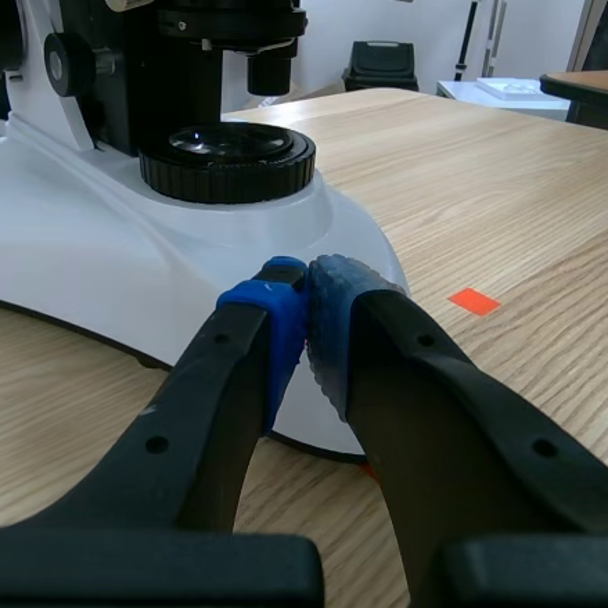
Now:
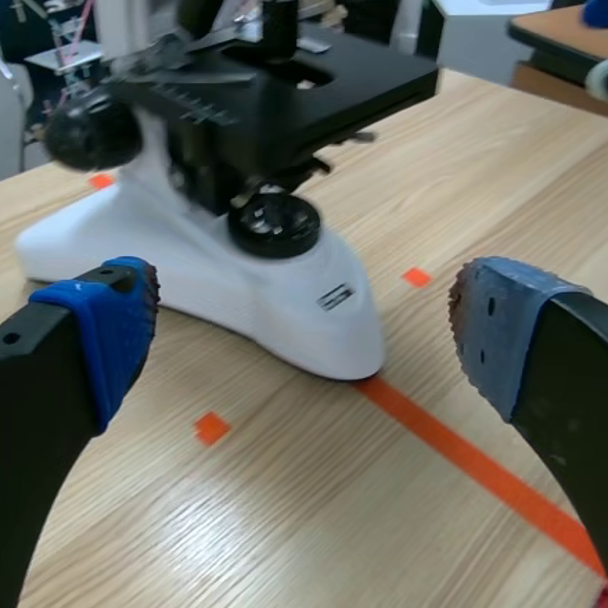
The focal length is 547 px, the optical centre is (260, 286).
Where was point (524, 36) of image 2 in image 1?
[561, 89]
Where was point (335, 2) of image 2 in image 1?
hidden
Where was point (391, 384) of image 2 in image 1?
hidden
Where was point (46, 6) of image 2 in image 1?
hidden
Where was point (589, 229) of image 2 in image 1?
out of view
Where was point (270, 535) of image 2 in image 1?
out of view
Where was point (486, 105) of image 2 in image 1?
[536, 133]
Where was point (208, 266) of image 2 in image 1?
[101, 226]
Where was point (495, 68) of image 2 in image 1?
hidden
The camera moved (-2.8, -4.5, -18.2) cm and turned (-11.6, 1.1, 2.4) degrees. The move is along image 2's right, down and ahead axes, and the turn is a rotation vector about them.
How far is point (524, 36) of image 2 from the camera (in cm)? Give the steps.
In image 1: (561, 89)
Lens distortion: small
Without the rotation = (561, 89) rotated by (11.6, -1.1, -2.4) degrees = (566, -59)
Parallax in y = -59 - 36 = -95 px
Pixels from centre = -59 - 286 = -345 px
Depth = (focal length * move down - pixels from centre * move ahead) / parallax = (547 * (-4.5) - (-345) * (-18.2)) / (-95) = (-2461.5 - 6279) / (-95) = -8740.5 / (-95) = 92.0 cm
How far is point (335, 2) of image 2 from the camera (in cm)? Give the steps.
In image 1: hidden, so can't triangulate
Depth ≈ 215.6 cm
